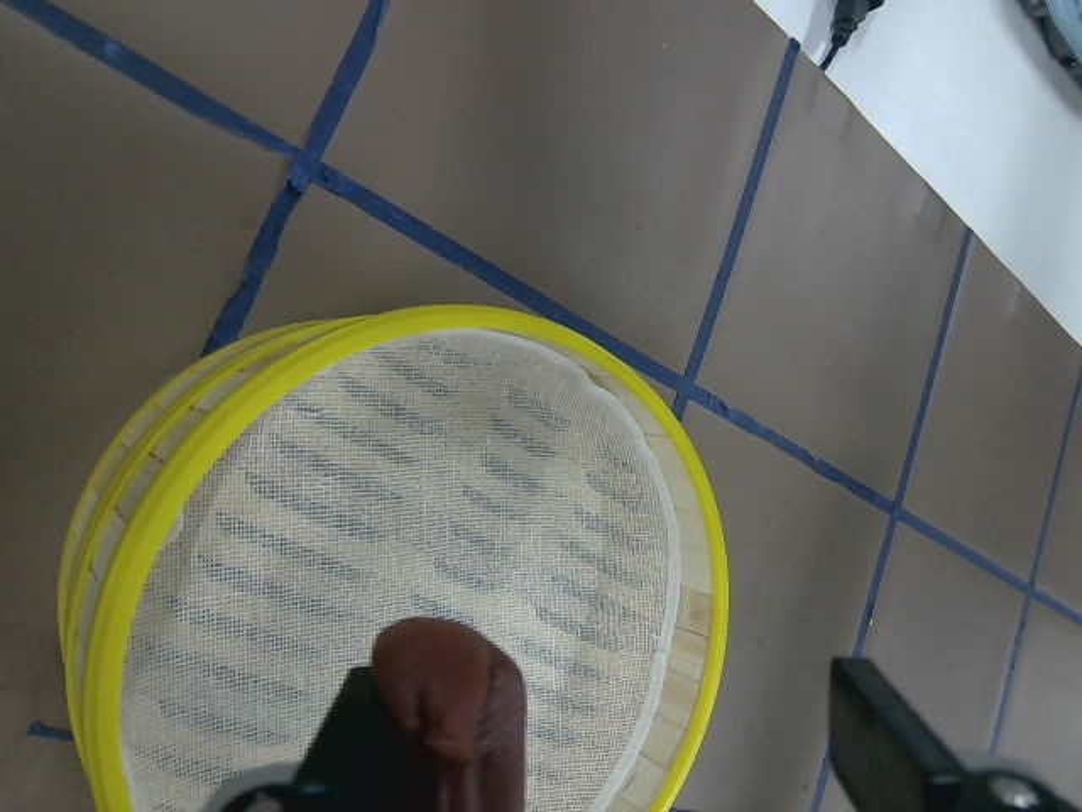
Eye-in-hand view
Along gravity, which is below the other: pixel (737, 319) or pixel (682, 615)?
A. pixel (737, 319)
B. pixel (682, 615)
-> A. pixel (737, 319)
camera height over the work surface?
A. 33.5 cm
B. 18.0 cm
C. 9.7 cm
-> A. 33.5 cm
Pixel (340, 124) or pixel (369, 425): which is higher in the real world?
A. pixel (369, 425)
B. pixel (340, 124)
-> A. pixel (369, 425)
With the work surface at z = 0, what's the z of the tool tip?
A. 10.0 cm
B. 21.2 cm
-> B. 21.2 cm
